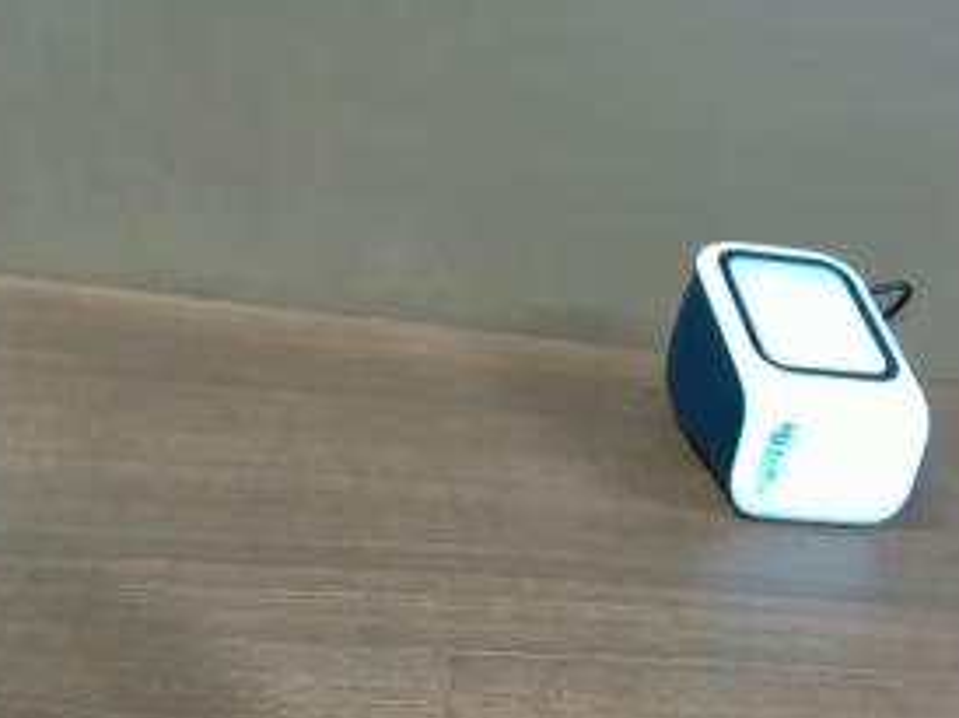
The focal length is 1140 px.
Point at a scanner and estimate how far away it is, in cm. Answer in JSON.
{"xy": [803, 380], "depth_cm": 48.7}
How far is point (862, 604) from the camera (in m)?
0.46
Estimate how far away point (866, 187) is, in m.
0.62
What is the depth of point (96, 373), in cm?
52.7
